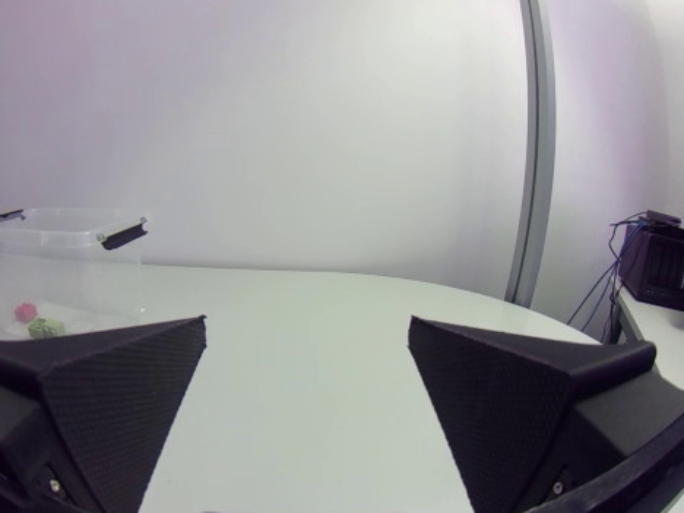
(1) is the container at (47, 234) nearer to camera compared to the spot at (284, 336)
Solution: yes
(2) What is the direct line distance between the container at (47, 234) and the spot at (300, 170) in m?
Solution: 0.575 m
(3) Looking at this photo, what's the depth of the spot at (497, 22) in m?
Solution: 0.722 m
